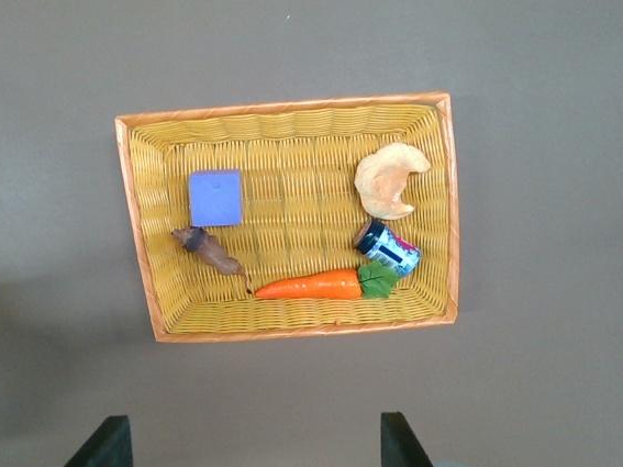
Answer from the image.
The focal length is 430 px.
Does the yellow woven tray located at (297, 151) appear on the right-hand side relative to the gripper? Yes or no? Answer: Yes
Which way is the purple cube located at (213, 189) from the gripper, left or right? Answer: Left
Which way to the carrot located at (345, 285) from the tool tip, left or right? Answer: Right
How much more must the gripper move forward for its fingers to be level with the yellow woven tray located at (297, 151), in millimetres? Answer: Approx. 407 millimetres
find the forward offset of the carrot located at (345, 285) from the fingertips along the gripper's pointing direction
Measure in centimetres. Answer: Approx. 39.1 centimetres
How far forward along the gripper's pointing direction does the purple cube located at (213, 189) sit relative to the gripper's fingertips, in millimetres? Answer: Approx. 360 millimetres
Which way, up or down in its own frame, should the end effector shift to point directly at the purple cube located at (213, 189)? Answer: Up
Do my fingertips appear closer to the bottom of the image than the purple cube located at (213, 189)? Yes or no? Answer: Yes
